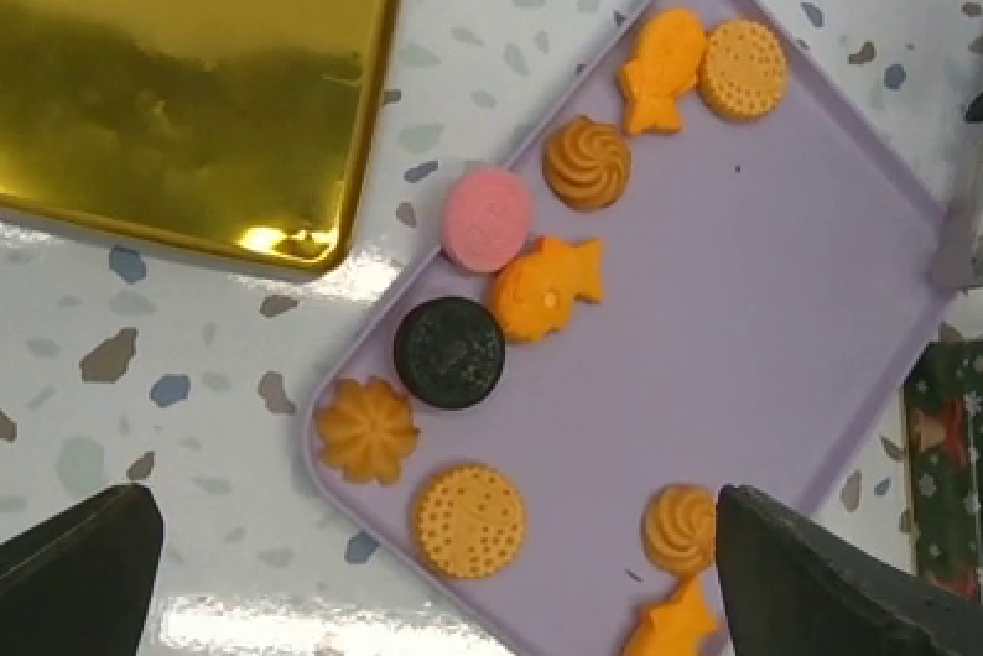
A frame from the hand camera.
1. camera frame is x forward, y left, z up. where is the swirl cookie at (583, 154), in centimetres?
(42.0, -4.2, 8.4)
